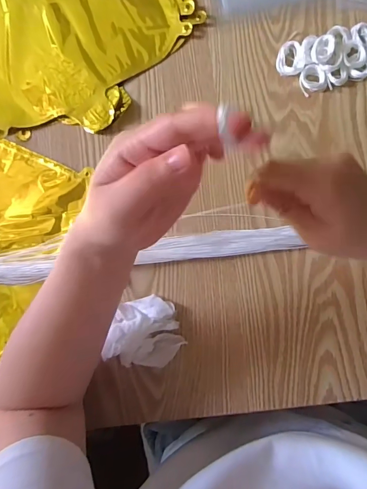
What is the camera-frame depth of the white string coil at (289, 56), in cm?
41.4
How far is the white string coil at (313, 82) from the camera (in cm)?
41.1
